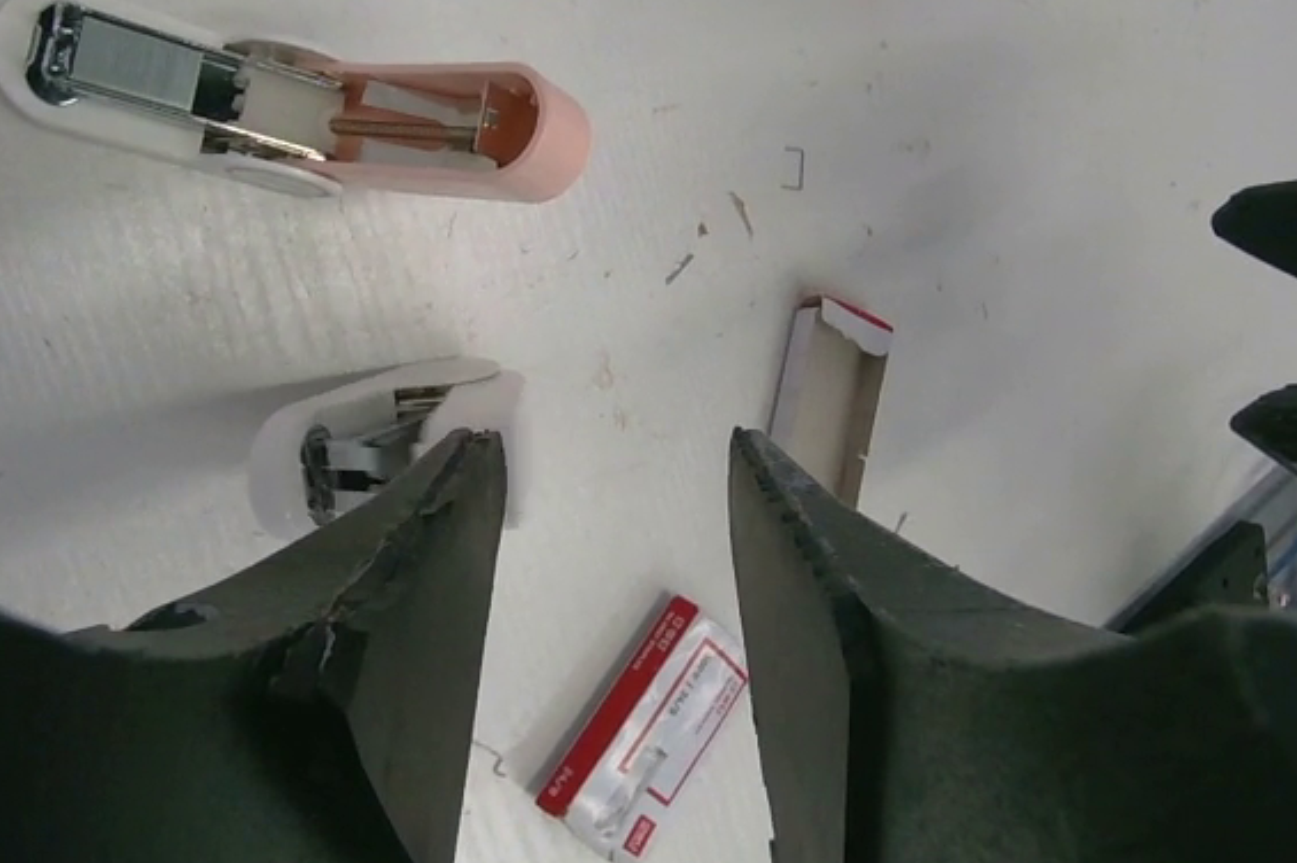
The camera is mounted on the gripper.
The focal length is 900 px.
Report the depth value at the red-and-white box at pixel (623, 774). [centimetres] About 24.2 cm
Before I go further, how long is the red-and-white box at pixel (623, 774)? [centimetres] About 6.6 cm
